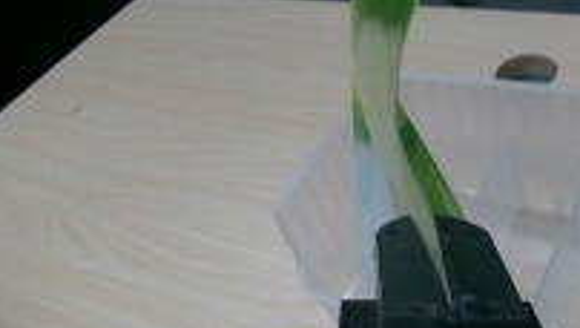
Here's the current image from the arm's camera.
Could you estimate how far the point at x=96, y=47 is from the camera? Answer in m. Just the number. 0.79
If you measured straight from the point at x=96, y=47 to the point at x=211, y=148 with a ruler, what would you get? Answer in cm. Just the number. 30
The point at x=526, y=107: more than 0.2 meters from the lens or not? Yes.
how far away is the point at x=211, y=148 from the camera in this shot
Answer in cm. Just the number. 56
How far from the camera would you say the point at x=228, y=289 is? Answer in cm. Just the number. 44
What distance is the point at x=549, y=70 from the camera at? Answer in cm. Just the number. 48
